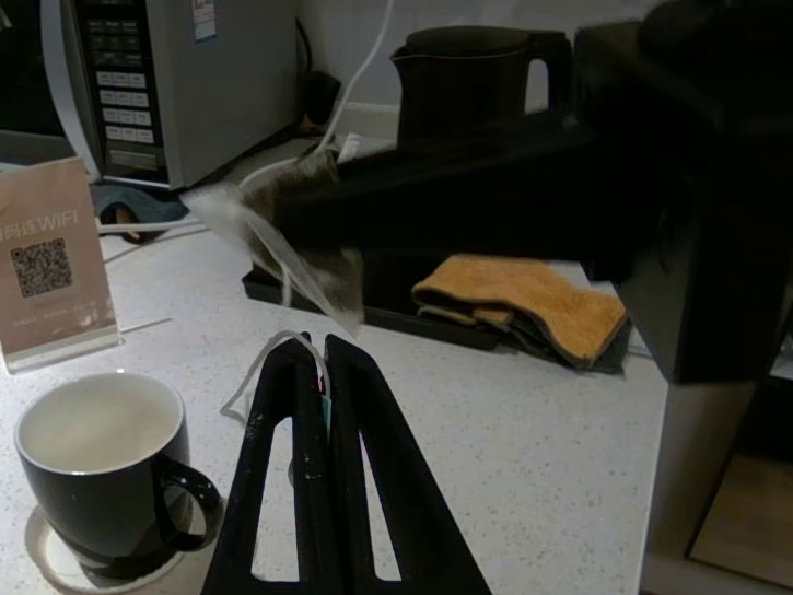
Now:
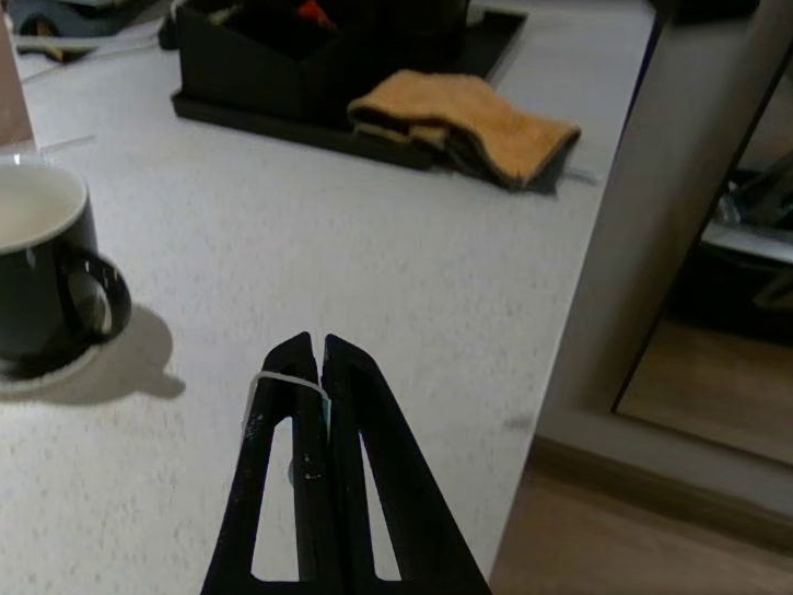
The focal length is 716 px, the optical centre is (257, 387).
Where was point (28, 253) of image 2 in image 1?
[128, 469]
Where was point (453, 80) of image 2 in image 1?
[510, 261]
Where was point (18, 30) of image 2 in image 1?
[100, 220]
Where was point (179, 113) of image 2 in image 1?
[250, 294]
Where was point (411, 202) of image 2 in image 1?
[481, 384]
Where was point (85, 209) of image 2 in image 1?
[182, 425]
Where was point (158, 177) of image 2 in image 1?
[233, 360]
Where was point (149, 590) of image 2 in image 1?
out of view
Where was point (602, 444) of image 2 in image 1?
[677, 590]
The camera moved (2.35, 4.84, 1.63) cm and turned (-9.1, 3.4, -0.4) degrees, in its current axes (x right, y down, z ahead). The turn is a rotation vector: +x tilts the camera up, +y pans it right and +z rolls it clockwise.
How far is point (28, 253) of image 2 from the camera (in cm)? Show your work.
In image 1: (128, 469)
Lens distortion: small
With the camera's turn undone = (128, 469) rotated by (9.1, -3.4, 0.4) degrees = (84, 354)
Shift in y = 354 - 253 = 101 px
Pixels from centre = 354 - 387 = -33 px
Depth = (focal length · move down - pixels from centre · move ahead) / shift = (716 · 4.84 - (-33) · 1.63) / 101 = (3465.44 - (-53.79)) / 101 = 3519.23 / 101 = 34.8 cm
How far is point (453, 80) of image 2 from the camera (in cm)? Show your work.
In image 1: (510, 261)
Lens distortion: small
With the camera's turn undone = (510, 261) rotated by (9.1, -3.4, 0.4) degrees = (474, 145)
Shift in y = 145 - 80 = 65 px
Pixels from centre = 145 - 387 = -242 px
Depth = (focal length · move down - pixels from centre · move ahead) / shift = (716 · 4.84 - (-242) · 1.63) / 65 = (3465.44 - (-394.46)) / 65 = 3859.9 / 65 = 59.4 cm
